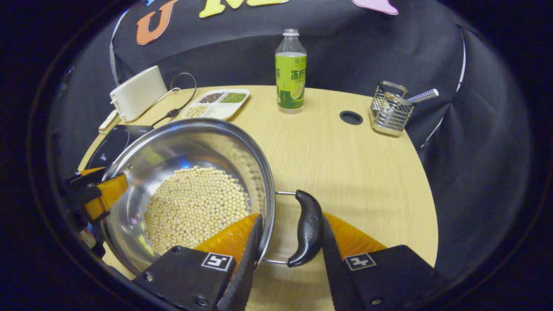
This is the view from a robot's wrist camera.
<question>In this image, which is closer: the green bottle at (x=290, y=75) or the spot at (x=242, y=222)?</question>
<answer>spot at (x=242, y=222)</answer>
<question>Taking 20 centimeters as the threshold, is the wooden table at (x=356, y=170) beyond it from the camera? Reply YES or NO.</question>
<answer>YES</answer>
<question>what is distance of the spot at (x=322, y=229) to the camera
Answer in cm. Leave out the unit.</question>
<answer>11.5</answer>
